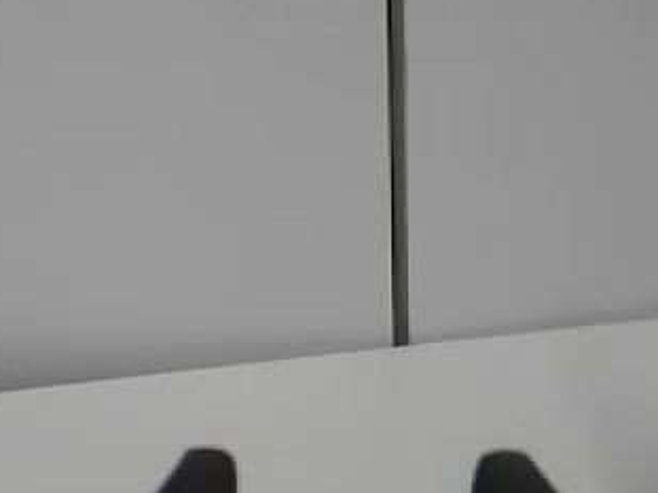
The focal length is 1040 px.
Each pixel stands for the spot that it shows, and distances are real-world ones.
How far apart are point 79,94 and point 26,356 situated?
141mm

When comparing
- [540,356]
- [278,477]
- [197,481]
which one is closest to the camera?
[197,481]

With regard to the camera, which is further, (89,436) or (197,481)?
(89,436)

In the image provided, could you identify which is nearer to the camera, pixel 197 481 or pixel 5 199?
pixel 197 481

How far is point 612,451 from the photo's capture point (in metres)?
0.442

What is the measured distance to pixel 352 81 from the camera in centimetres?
48.0

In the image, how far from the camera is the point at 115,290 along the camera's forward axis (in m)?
0.514

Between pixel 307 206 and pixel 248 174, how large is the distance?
3.3cm

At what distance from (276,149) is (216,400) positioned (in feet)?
0.399

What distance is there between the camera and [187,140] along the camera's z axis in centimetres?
48.4

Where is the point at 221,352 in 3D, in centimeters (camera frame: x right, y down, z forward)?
(-5.5, 5.4, 53.7)

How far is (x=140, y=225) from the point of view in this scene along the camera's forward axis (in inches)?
19.69

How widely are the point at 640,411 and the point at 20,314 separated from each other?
0.974ft

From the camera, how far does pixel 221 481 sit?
10.7cm

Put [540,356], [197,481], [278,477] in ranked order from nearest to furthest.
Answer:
1. [197,481]
2. [278,477]
3. [540,356]

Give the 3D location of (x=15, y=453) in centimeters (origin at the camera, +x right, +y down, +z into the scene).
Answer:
(-13.7, 9.1, 46.0)

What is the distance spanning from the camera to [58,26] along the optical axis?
45.4 cm

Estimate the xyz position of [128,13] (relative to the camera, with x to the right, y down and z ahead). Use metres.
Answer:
(-0.088, -0.102, 0.455)

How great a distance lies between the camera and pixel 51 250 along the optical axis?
50.1 centimetres

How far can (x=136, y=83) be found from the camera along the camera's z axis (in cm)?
46.9

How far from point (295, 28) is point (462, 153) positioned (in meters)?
0.103

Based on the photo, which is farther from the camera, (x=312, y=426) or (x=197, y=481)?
(x=312, y=426)

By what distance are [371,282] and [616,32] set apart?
0.556 feet
